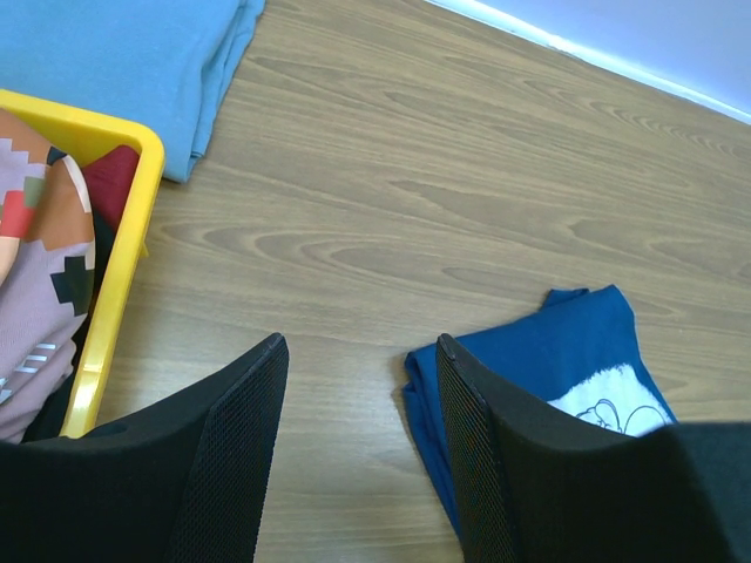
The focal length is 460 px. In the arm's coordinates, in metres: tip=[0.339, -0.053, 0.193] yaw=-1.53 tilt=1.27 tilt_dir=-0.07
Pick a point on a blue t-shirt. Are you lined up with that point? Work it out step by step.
Blue t-shirt: pixel (572, 352)
Where the gripper would land if it went straight down: (277, 407)
Error right in the picture ≈ 0.226 m
Error up in the picture ≈ 0.049 m
Picture right, in the arm's axes = (cos(yaw), sin(yaw)) = (cos(-1.53), sin(-1.53)) = (0.041, -0.999)
Picture up, in the arm's axes = (-sin(yaw), cos(yaw)) = (0.999, 0.041)
Move = error right × picture right + error up × picture up = 0.226 × (0.041, -0.999) + 0.049 × (0.999, 0.041) = (0.058, -0.224) m
Goal = tip + move = (0.339, -0.053) + (0.058, -0.224) = (0.397, -0.277) m
Length of the move = √(0.058² + (-0.224)²) = 0.231 m
Lined up (within 0.02 m)? 0.231 ≥ 0.02, so no
